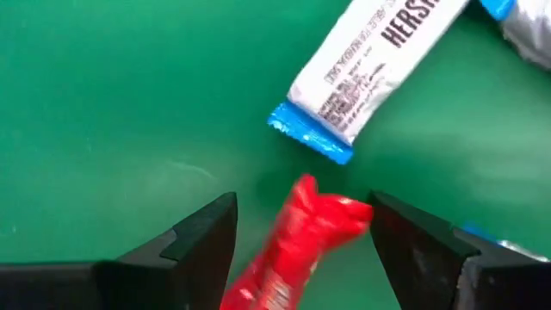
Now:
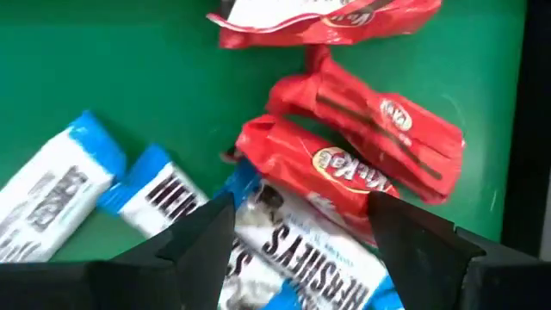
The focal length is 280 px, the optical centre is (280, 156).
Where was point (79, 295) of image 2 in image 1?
on the gripper
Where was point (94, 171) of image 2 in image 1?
out of view
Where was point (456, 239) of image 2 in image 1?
on the gripper
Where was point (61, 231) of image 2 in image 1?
[426, 37]
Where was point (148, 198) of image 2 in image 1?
out of view
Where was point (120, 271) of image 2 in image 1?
on the gripper
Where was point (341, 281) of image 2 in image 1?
out of view
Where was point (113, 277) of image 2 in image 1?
on the gripper
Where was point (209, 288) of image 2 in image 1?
on the gripper
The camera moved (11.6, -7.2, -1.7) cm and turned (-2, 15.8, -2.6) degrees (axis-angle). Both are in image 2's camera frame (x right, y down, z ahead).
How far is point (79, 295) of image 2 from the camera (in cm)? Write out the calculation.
Same point in image 1: it moves with the camera, so can't triangulate
Depth by eye ≈ 3.6 cm
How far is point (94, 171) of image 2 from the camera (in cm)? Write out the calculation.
Same point in image 1: out of view, so can't triangulate
Depth by eye ≈ 11.2 cm
